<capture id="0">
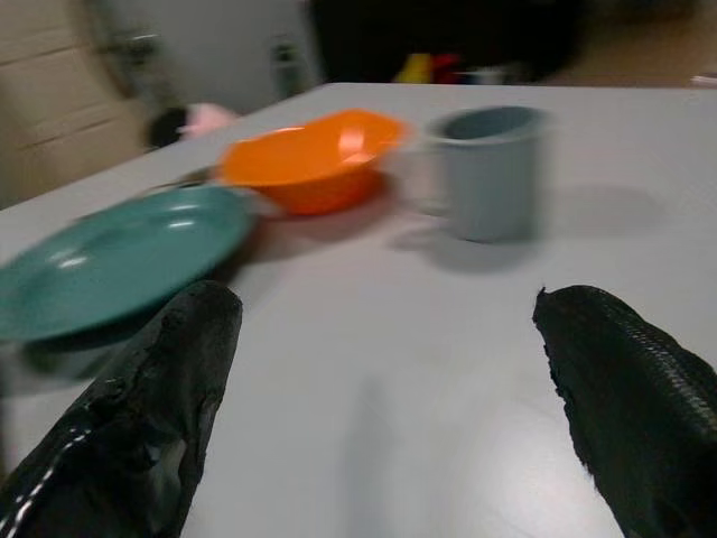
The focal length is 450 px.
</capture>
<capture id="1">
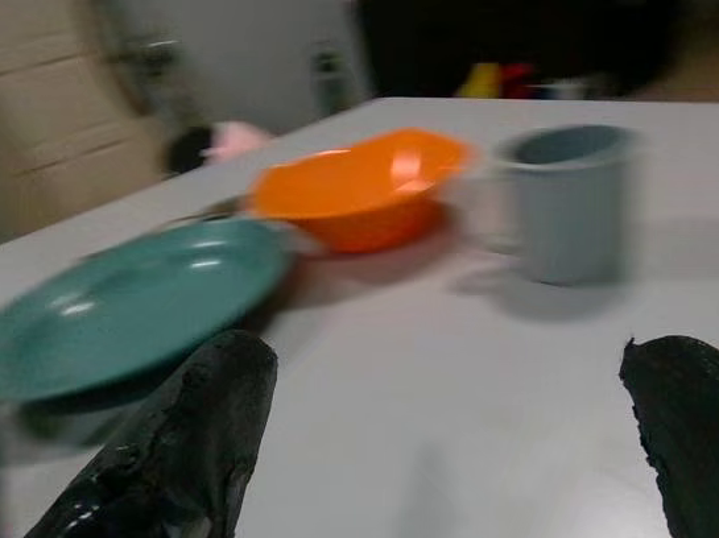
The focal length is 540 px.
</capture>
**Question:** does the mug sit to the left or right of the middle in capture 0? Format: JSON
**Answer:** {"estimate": "right"}

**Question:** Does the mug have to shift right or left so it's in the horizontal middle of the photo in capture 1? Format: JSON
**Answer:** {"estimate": "left"}

